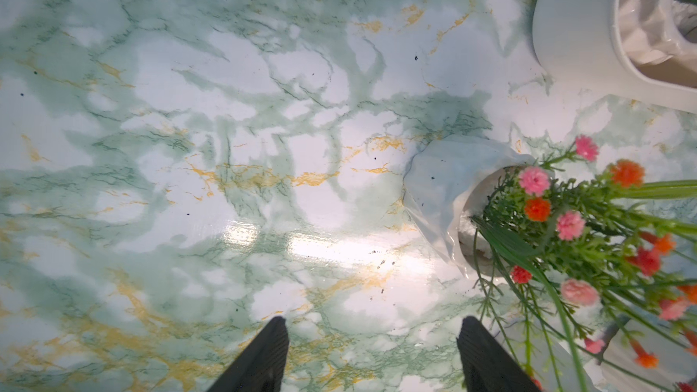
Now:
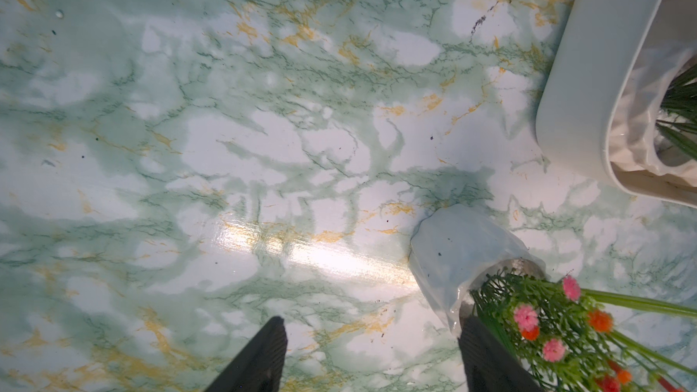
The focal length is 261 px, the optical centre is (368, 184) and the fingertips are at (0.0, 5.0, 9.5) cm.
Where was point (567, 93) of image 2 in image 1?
out of view
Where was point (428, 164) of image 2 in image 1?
[415, 90]
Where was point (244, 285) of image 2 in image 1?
[223, 239]
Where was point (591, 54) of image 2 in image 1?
out of view
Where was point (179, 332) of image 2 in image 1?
[156, 296]
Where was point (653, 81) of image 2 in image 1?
out of view
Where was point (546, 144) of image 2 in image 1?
[546, 54]
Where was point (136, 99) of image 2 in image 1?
[74, 23]
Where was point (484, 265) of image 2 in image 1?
[482, 172]
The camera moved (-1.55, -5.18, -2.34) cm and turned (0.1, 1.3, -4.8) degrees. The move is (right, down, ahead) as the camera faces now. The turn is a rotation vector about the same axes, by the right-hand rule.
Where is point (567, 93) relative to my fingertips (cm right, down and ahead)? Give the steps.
Same point in image 1: out of view, so can't triangulate
Estimated depth ~ 20.5 cm
Right of the camera ~ 15.6 cm
Down from the camera ~ -6.7 cm
Offset = (right, down, depth) - fingertips = (15.6, -6.7, 20.5) - (0.0, 5.0, 9.5) = (15.6, -11.7, 11.0) cm
Between the fingers? no
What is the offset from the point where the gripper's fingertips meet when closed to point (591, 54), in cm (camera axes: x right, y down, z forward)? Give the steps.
Same point in image 1: out of view, so can't triangulate
Estimated depth ~ 18.9 cm
Right of the camera ~ 16.2 cm
Down from the camera ~ -8.8 cm
Offset = (right, down, depth) - fingertips = (16.2, -8.8, 18.9) - (0.0, 5.0, 9.5) = (16.2, -13.8, 9.4) cm
Between the fingers? no
